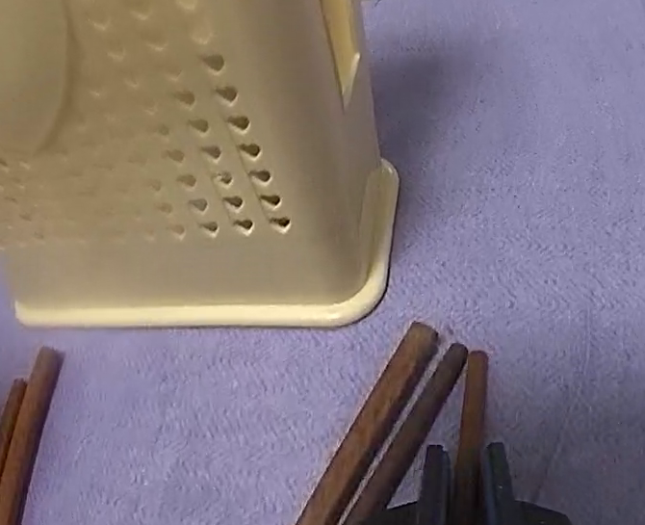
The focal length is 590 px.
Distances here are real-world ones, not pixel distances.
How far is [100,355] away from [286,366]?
0.203 feet

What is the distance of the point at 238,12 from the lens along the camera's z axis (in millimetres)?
88

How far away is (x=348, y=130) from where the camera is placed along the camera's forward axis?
0.130 meters

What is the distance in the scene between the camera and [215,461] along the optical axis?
13.9 cm

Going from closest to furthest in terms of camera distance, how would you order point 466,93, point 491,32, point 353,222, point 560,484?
1. point 560,484
2. point 353,222
3. point 466,93
4. point 491,32

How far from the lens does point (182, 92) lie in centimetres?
10.4

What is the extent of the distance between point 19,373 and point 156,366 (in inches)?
2.20

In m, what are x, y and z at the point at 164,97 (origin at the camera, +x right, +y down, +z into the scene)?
(-0.030, -0.030, 0.104)

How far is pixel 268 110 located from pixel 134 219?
0.050 metres

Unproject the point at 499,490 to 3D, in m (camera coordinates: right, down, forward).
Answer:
(0.030, 0.041, 0.096)

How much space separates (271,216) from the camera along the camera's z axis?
0.422 feet

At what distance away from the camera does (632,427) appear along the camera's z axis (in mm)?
116

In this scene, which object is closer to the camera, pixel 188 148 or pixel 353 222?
pixel 188 148

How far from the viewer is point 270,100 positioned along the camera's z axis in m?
0.103

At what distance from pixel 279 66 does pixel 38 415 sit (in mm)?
126

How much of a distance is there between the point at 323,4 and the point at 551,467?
0.107 meters

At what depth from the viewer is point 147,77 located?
0.332 ft

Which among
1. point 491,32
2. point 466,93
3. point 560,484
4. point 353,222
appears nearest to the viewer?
point 560,484

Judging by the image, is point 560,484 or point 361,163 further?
point 361,163

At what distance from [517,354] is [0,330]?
172 millimetres

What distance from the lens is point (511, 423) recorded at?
125mm

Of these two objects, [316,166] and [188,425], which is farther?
[188,425]

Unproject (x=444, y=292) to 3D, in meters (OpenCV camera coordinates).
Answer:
(0.032, 0.008, 0.152)
